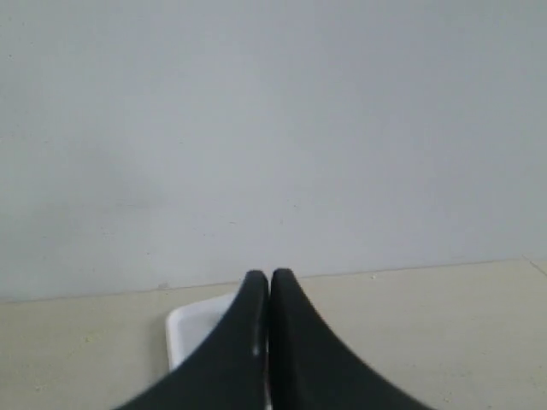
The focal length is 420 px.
Prompt: The tray at (193, 335) — depth?
[A] 11.9 inches
[B] 42.8 inches
[C] 22.6 inches
[D] 81.3 inches
Response: [C]

Prompt: Measure the tray at (193, 335) to point (214, 18), straight line.
[A] 16.5 inches
[B] 26.6 inches
Response: [A]

Prompt: depth of point (364, 74)
[A] 22.4 inches
[B] 35.8 inches
Response: [A]

Prompt: Point (202, 213) vs point (271, 391): is the first one nearer the camera?
[A] No
[B] Yes
Response: [A]

Prompt: What is the depth value of point (214, 18)?
[A] 21.4 inches
[B] 10.2 inches
[C] 4.9 inches
[D] 2.3 inches
Response: [A]

Prompt: What depth would a depth sensor at the camera report for point (175, 52)?
[A] 15.3 inches
[B] 22.1 inches
Response: [B]

